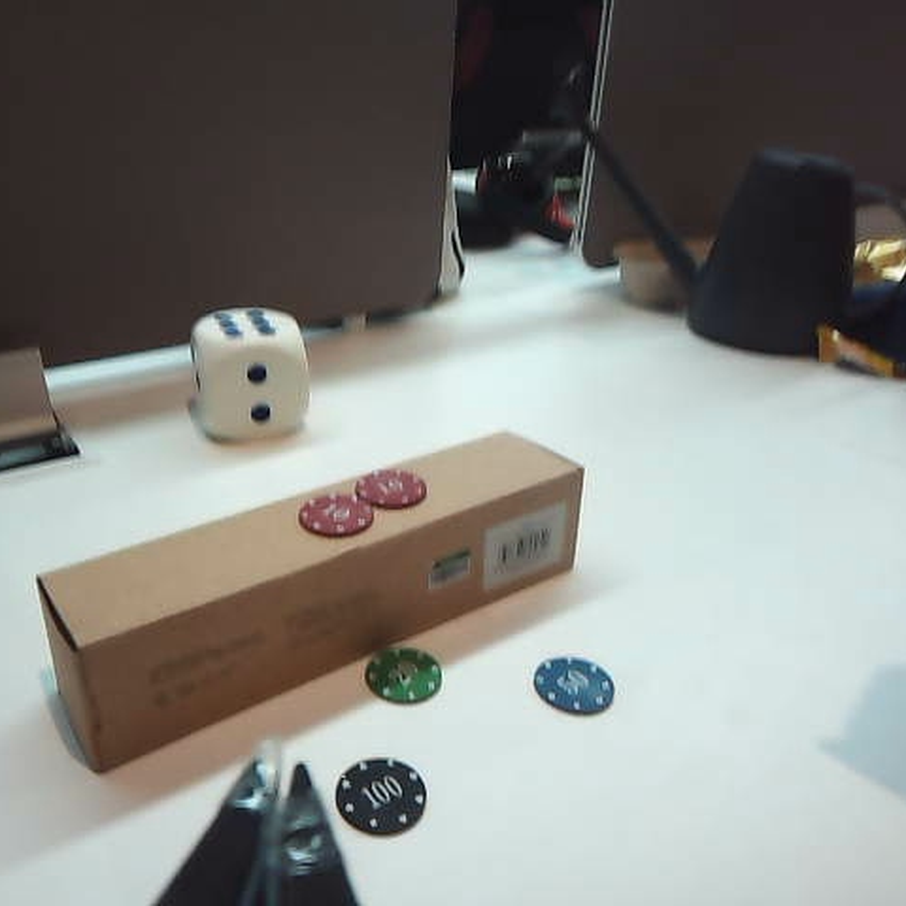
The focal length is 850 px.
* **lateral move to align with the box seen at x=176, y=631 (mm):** left 72
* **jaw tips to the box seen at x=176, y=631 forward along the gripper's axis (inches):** 8.8
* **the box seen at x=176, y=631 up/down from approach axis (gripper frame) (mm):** down 168
